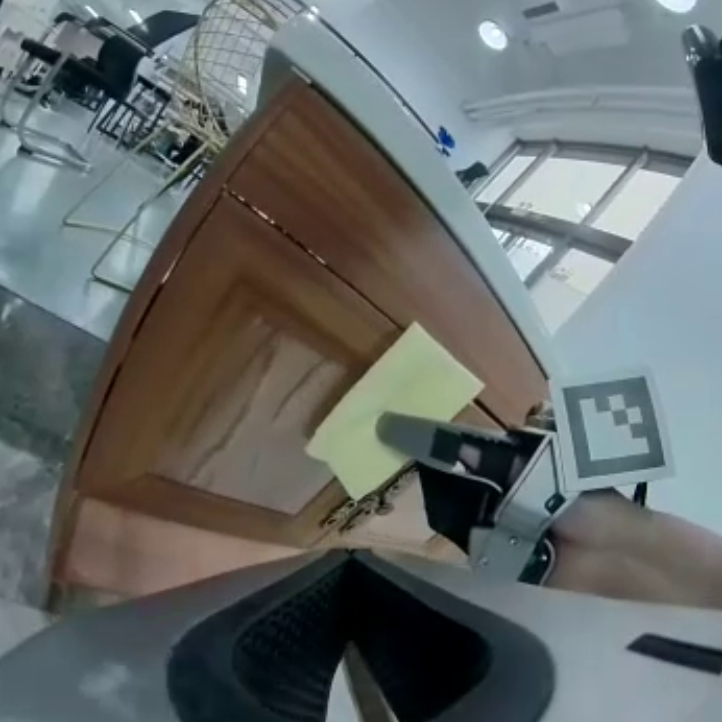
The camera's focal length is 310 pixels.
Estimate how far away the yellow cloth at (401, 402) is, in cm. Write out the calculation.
Real size ~ 13.3 cm
Edges: (334, 471), (450, 354)
Size in the image = sqrt((450 - 334)**2 + (471 - 354)**2) = 165 px
Depth = focal length * real size / size in the image = 310 * 13.3 / 165 = 25.0 cm
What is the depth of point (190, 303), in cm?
17.6
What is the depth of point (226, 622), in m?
0.06
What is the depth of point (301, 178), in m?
0.15
